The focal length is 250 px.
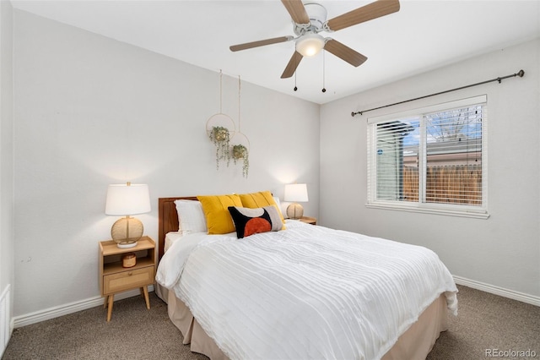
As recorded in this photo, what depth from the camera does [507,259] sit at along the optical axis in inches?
104

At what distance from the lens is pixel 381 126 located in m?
3.83

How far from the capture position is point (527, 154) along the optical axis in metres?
2.53

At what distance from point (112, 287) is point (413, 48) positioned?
12.5 ft

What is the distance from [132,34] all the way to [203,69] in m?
0.87

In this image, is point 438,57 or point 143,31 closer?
point 143,31

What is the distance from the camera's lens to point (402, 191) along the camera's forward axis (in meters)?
3.61

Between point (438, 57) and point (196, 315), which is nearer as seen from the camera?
point (196, 315)

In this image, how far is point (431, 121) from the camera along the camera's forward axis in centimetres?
330

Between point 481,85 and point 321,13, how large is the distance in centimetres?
222

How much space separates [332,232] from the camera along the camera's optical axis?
2604 mm

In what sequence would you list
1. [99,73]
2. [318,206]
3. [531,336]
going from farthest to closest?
1. [318,206]
2. [99,73]
3. [531,336]

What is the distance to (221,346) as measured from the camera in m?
1.30

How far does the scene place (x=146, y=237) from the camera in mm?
2668

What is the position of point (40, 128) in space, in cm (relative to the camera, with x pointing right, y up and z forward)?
(-204, 45, 219)

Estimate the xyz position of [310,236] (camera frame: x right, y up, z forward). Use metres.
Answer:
(0.41, -0.56, 2.47)

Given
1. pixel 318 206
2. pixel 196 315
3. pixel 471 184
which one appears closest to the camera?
pixel 196 315

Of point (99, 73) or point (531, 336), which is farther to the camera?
point (99, 73)

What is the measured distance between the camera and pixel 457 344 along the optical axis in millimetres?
1893

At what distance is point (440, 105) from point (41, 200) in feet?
14.6

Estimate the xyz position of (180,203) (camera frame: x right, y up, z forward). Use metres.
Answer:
(-0.98, -0.26, 2.72)

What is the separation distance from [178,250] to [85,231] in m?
1.02

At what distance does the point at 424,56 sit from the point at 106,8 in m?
3.27
